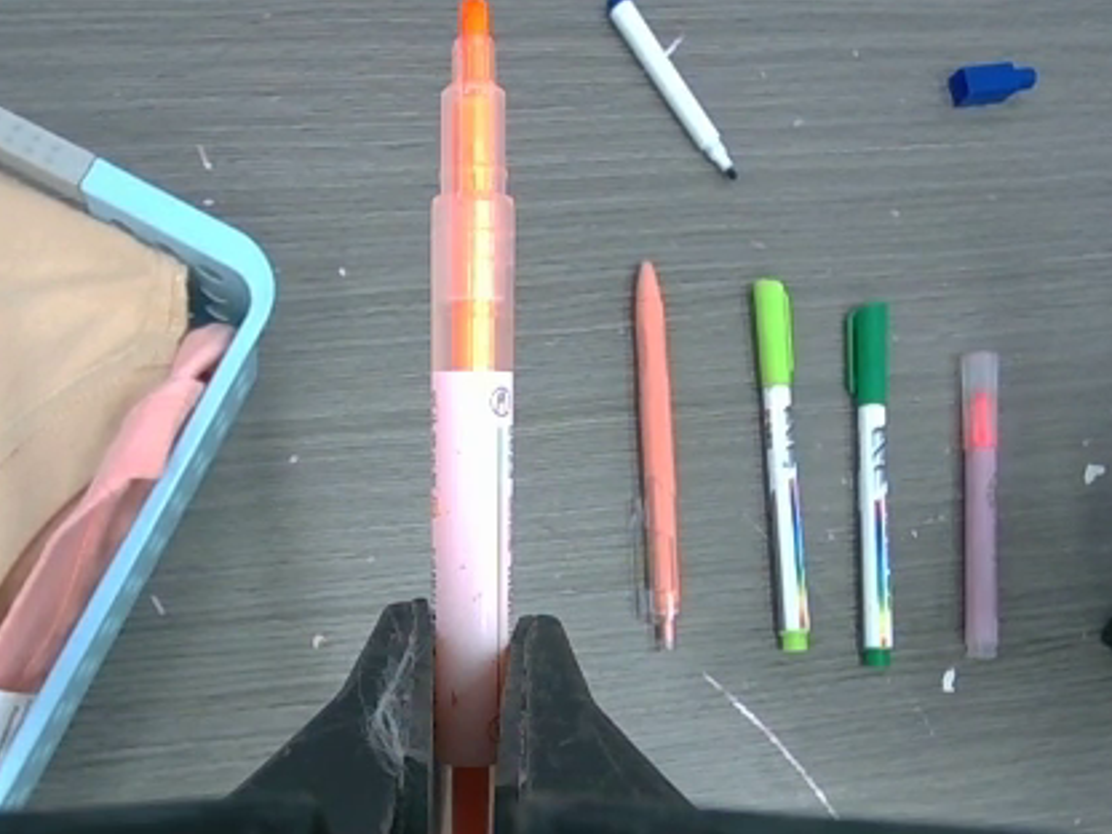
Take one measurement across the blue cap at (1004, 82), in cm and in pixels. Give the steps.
Real size ≈ 3.5 cm
Edge pixels: (949, 87), (1035, 80)
Size in the image = √((1035 - 949)² + (87 - 80)²) = 86 px
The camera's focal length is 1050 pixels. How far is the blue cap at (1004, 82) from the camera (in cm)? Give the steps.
Depth = focal length × real size / size in the image = 1050 × 3.5 / 86 = 42.7 cm
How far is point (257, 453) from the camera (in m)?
0.376
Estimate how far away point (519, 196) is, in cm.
40.3
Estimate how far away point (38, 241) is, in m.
0.308
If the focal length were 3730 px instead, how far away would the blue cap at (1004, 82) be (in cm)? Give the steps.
Depth = focal length × real size / size in the image = 3730 × 3.5 / 86 = 151.8 cm
